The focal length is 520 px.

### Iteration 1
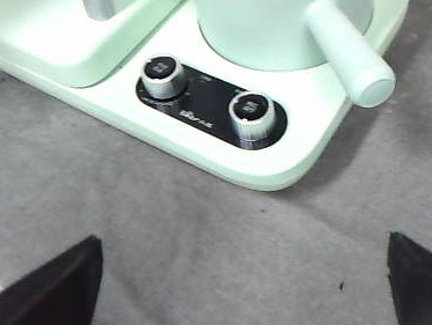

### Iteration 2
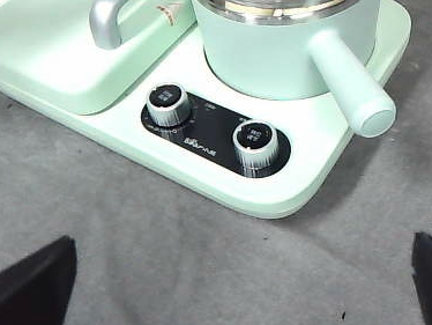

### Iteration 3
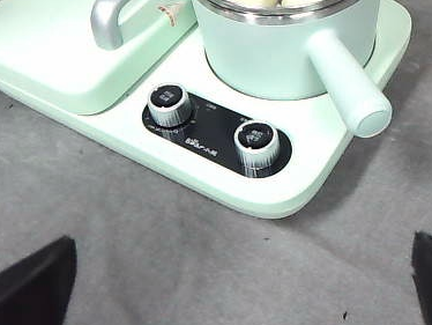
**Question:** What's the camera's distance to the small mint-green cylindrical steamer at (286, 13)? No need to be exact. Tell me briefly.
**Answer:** Depth: 35 centimetres.

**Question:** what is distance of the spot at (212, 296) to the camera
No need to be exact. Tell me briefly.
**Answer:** I'd say 39 centimetres.

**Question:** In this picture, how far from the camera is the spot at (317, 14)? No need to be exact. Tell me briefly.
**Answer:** 35 centimetres.

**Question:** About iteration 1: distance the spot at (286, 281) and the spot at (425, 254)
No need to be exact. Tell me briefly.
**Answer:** Approximately 27 centimetres.

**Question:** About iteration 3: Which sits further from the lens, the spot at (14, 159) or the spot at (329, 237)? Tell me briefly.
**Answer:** The spot at (14, 159) is more distant.

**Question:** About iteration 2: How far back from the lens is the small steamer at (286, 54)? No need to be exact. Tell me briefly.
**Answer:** About 38 centimetres from the camera.

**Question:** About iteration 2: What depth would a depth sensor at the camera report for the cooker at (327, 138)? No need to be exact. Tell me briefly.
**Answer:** It's 39 centimetres away.

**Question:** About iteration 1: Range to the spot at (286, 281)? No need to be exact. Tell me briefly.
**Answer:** I'd estimate 37 centimetres.

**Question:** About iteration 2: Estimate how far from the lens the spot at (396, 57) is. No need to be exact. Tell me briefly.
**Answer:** 44 centimetres, roughly.

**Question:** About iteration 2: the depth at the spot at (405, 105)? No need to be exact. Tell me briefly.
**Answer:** 47 centimetres from the camera.

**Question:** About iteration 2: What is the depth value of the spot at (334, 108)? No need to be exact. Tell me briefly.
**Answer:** 41 centimetres, roughly.

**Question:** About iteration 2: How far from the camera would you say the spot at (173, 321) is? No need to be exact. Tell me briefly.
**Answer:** I'd say 38 centimetres.

